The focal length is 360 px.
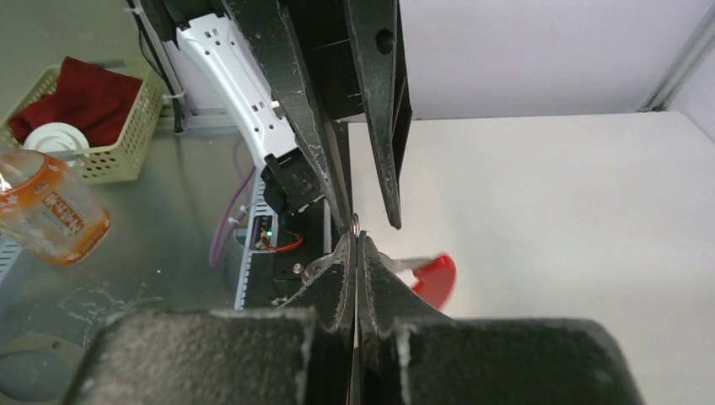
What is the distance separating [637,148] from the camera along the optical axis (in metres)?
0.681

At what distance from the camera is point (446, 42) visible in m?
0.682

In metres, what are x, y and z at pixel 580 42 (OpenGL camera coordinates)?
(0.424, 0.308, -0.694)

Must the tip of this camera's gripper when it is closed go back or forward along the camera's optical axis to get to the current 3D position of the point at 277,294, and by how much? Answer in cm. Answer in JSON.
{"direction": "forward", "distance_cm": 33.9}

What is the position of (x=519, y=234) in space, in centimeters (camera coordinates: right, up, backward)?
(24.5, -5.0, -55.7)

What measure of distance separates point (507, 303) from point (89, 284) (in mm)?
575

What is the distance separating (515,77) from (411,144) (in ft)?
0.895

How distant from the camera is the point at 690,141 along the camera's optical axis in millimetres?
693

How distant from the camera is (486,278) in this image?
0.512 metres

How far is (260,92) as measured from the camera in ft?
1.473

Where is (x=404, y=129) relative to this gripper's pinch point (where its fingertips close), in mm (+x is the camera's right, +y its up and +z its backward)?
(25, 56, -46)

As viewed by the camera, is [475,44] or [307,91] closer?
[307,91]

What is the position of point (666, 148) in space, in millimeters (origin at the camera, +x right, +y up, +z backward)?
(579, 101, -680)

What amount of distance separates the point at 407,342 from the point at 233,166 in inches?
26.29

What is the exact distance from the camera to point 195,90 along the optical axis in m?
0.720

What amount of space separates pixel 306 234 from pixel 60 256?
0.336 m

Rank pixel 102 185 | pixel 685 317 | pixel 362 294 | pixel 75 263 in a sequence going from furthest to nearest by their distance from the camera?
pixel 102 185 > pixel 75 263 > pixel 685 317 > pixel 362 294

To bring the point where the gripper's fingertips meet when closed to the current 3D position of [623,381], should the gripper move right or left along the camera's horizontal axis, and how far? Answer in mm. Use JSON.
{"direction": "right", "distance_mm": 24}

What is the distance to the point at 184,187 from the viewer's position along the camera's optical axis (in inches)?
24.35

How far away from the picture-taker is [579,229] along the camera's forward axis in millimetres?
565

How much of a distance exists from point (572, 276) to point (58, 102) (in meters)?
0.899

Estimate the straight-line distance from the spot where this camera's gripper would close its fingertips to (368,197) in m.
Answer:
0.462

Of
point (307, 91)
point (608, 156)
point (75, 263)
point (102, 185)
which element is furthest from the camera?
point (608, 156)

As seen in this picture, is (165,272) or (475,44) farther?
(475,44)

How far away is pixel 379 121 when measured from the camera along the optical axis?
15.3 centimetres

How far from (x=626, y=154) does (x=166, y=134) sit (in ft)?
2.884
